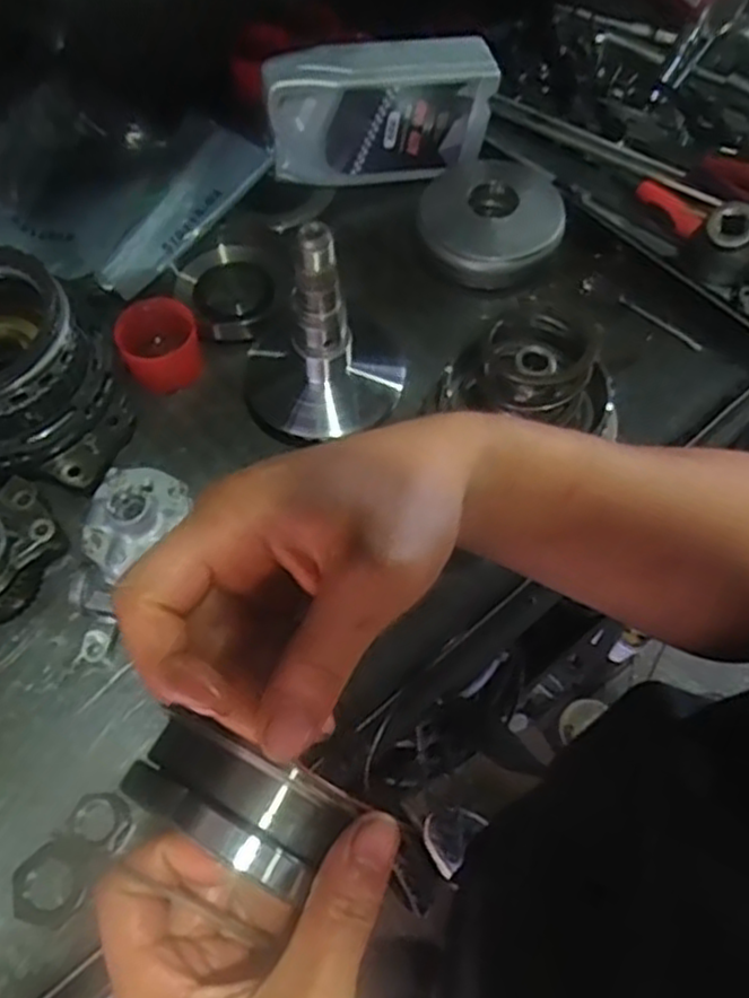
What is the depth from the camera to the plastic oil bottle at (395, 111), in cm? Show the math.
Edge pixels: (264, 104), (498, 87)
Actual size across the line of sight ≈ 21.5 cm
Apparent size = √((498 − 264)² + (104 − 87)²) = 235 px
Focal length ≈ 800 px
Distance from the camera = focal length × actual size / apparent size = 800 × 21.5 / 235 = 73.2 cm
